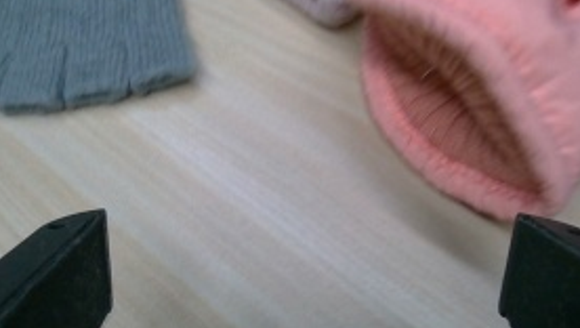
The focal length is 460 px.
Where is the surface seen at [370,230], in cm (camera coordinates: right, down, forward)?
(2.4, 2.0, 14.0)

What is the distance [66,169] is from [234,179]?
2.25 inches

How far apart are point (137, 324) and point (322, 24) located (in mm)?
135

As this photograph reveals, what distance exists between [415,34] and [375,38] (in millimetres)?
25

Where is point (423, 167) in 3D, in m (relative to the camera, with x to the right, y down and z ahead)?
(0.042, 0.001, 0.150)

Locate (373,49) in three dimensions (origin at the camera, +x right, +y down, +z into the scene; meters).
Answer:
(0.028, -0.038, 0.158)

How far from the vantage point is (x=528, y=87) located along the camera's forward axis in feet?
0.387

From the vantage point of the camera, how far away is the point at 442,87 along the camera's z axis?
5.69 inches

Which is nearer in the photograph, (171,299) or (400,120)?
(171,299)

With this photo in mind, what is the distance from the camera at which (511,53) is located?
118mm

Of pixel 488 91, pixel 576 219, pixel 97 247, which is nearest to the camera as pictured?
pixel 97 247

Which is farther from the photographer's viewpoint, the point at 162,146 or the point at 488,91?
the point at 162,146

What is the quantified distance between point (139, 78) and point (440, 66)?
0.331ft

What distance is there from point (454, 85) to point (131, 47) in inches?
4.55

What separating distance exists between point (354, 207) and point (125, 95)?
0.091m

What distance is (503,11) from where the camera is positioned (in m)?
0.123

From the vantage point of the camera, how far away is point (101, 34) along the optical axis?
0.575 feet

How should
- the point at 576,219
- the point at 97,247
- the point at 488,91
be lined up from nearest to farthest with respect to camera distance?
the point at 97,247 < the point at 488,91 < the point at 576,219

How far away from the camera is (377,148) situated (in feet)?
0.516

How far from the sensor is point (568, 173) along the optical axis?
0.120m

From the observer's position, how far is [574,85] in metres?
0.120

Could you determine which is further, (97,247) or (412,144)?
(412,144)

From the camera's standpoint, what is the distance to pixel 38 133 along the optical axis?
157 mm
